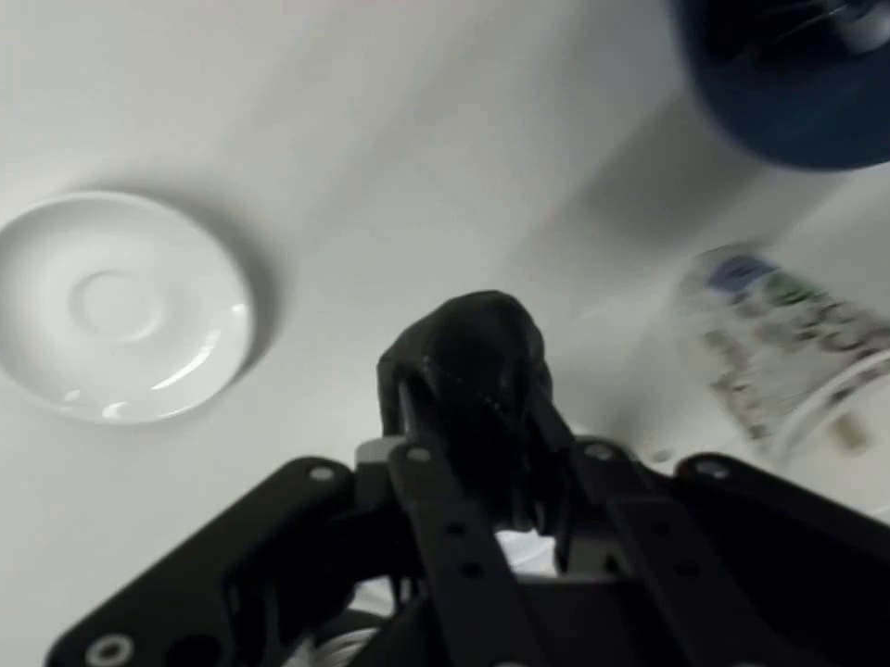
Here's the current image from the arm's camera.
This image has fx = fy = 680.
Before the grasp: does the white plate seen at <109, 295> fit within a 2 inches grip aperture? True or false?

False

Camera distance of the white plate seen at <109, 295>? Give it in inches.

12.3 inches, roughly.

